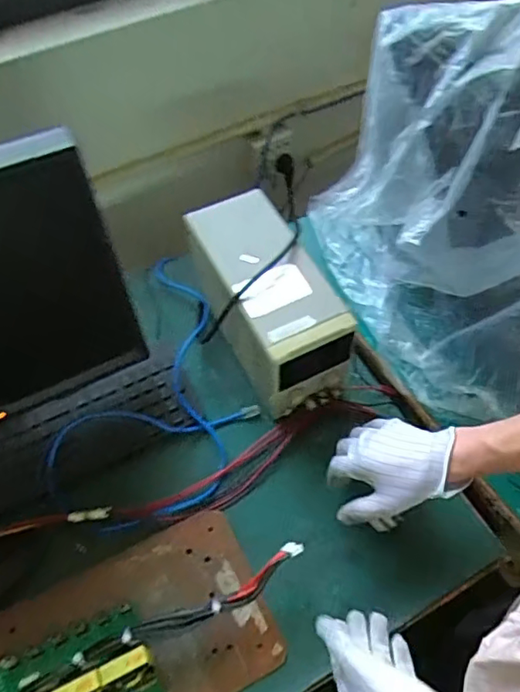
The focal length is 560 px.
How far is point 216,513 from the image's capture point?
0.668 meters

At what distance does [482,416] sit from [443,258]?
0.207 metres

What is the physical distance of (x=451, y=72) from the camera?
0.557m

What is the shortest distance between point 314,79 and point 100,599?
1011mm

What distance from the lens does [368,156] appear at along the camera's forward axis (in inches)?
25.39

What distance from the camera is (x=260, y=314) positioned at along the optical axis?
0.629m

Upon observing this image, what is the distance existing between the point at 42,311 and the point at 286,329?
0.952ft

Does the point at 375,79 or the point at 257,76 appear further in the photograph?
the point at 257,76

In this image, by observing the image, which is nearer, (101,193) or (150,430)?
(150,430)

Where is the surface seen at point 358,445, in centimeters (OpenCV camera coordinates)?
(10.6, 10.7, 59.2)

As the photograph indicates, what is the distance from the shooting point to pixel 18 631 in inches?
23.72

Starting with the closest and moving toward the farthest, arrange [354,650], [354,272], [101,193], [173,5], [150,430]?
1. [354,650]
2. [150,430]
3. [354,272]
4. [173,5]
5. [101,193]

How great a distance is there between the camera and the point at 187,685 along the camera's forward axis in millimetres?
563

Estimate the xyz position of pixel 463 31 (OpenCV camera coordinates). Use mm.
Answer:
(199, -307, 543)

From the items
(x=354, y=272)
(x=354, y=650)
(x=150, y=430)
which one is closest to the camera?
(x=354, y=650)

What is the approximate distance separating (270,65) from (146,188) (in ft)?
1.084

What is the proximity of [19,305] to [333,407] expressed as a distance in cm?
40.1

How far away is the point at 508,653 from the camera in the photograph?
0.436 m

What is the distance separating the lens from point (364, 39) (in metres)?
1.093

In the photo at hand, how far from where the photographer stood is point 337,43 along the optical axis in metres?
1.077

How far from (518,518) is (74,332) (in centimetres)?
57.3

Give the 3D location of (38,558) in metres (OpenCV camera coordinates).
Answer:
(-0.249, 0.241, 0.636)
